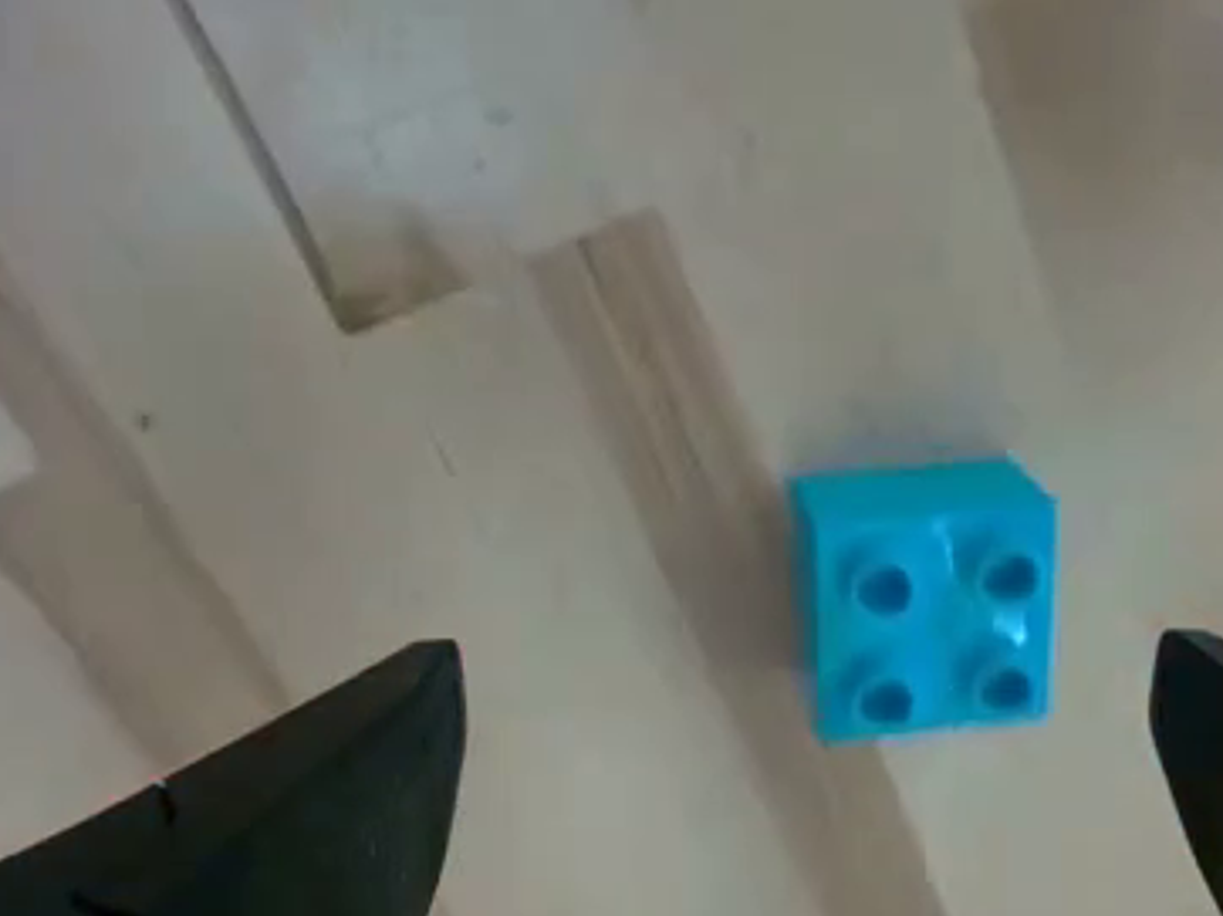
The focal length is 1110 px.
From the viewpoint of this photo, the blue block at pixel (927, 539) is 14 cm away.
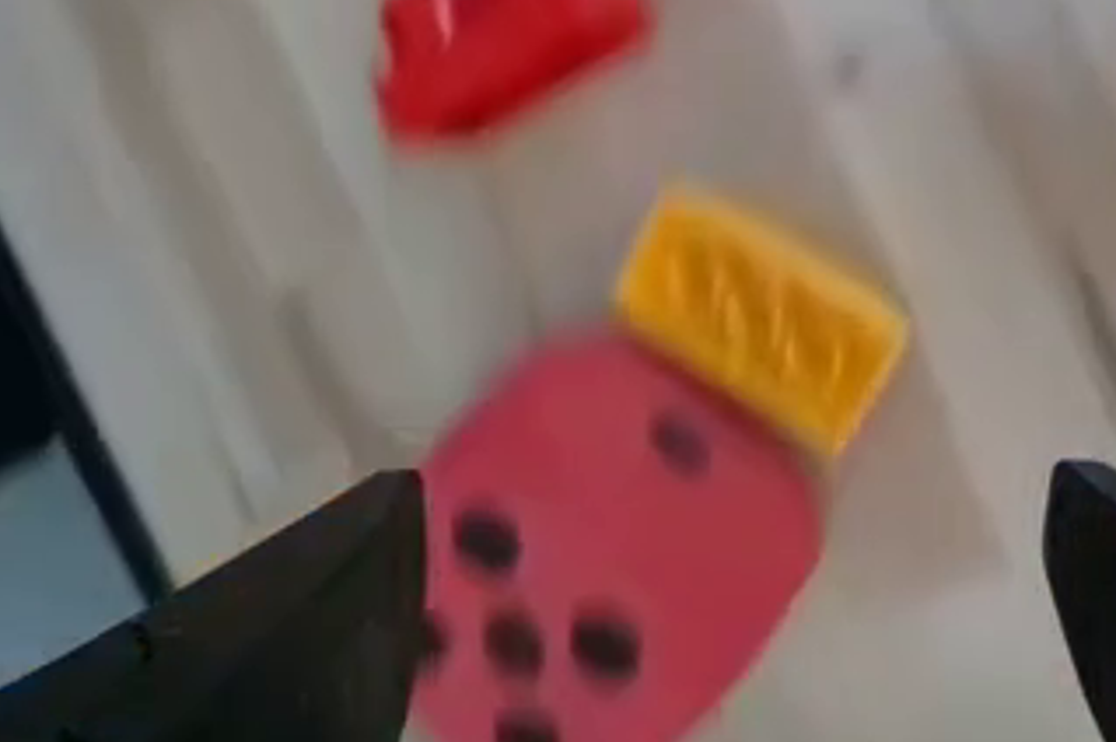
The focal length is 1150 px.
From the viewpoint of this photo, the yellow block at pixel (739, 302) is 26 cm away.
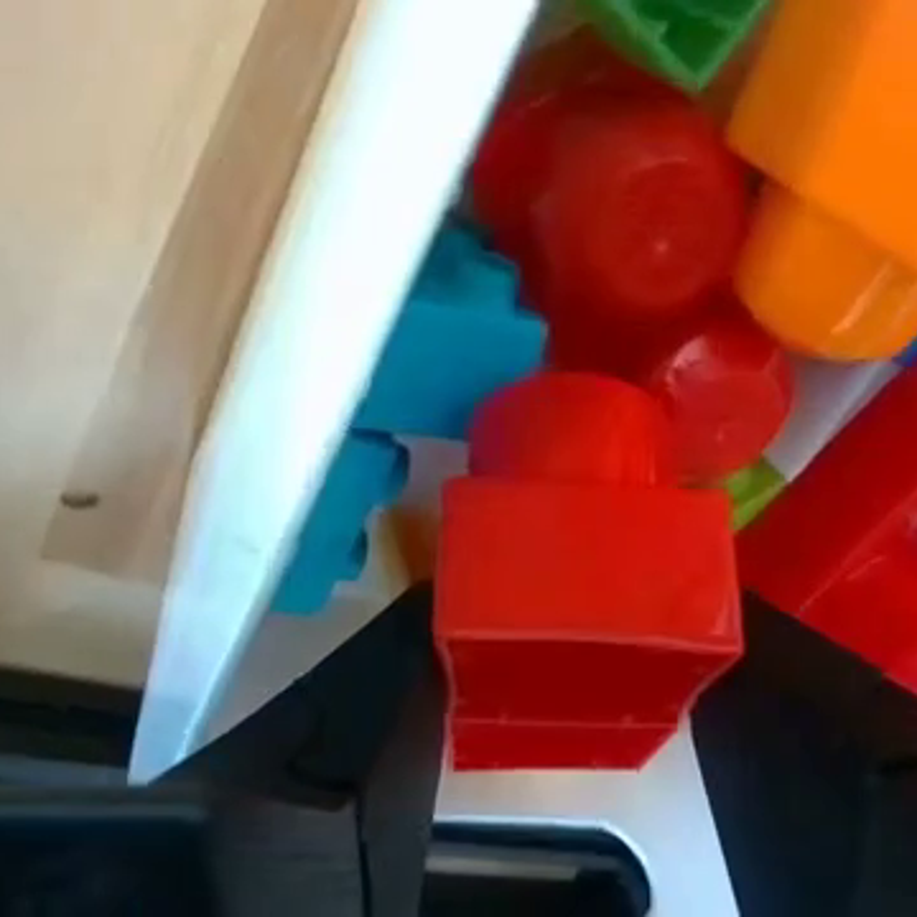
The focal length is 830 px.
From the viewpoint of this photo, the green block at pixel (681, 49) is 9 cm away.
